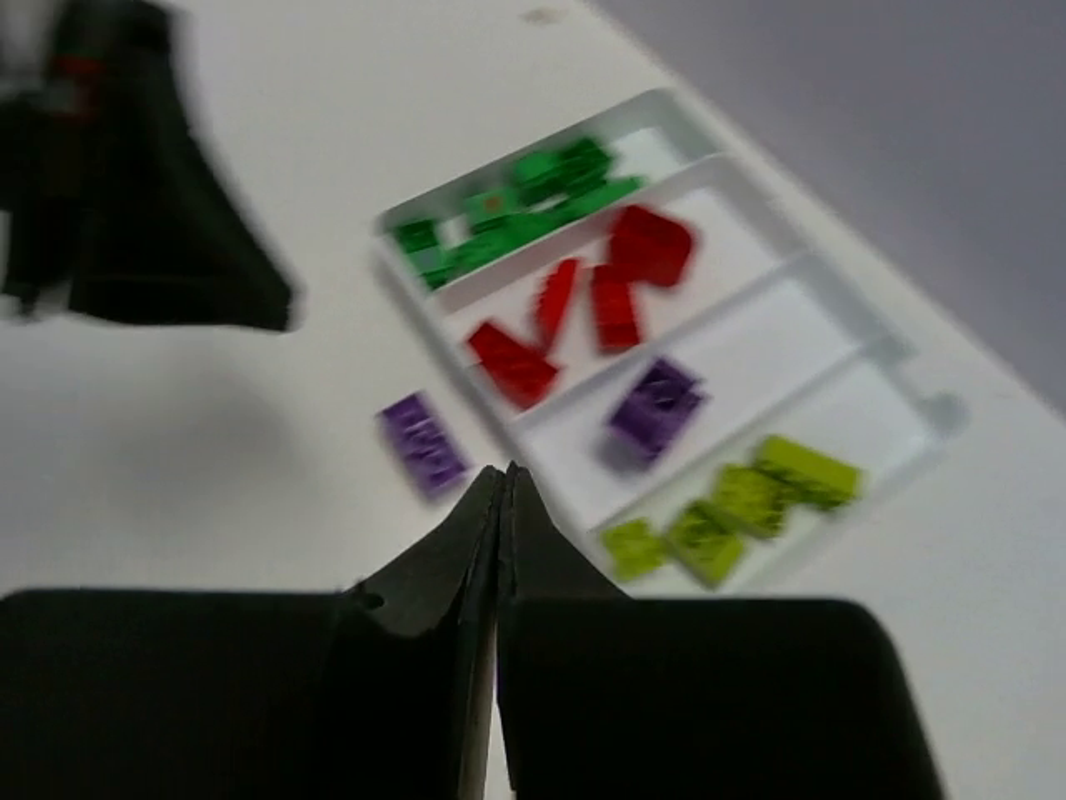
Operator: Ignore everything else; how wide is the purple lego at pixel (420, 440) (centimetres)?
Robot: 3 centimetres
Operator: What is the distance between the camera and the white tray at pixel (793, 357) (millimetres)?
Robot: 471 millimetres
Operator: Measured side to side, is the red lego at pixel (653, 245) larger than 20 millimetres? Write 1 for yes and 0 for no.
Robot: 1
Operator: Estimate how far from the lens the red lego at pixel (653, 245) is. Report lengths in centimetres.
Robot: 45 centimetres
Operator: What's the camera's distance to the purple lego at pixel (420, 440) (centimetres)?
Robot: 41 centimetres
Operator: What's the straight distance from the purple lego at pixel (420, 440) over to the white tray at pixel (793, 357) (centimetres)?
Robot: 27 centimetres
